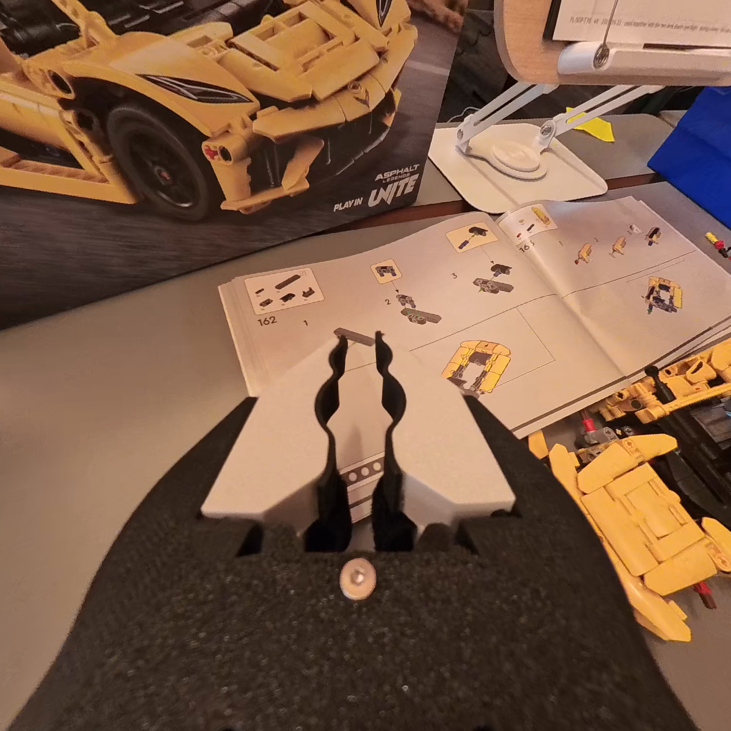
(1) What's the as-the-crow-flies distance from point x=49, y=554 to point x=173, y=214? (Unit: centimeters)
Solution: Close to 19.7 cm.
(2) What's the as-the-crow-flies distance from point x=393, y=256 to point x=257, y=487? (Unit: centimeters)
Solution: Close to 24.6 cm.
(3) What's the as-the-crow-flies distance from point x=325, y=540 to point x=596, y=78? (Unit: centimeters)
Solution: Close to 38.4 cm.
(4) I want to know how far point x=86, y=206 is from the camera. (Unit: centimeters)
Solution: Roughly 17.0 cm from the viewpoint.
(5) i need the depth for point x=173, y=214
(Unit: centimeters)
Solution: Estimated at 19.8 cm.
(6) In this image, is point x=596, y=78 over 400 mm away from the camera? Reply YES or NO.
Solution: NO
